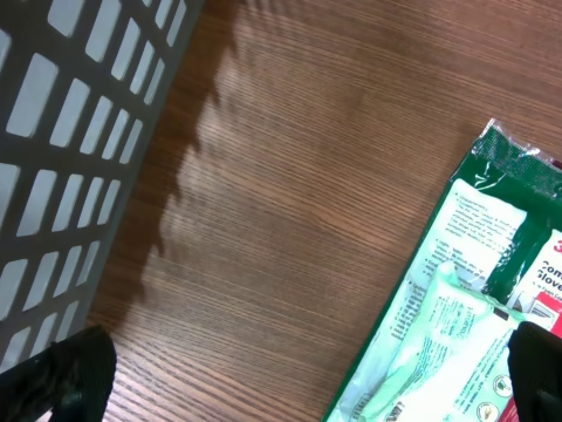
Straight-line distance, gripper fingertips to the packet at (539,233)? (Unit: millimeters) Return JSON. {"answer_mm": 220}
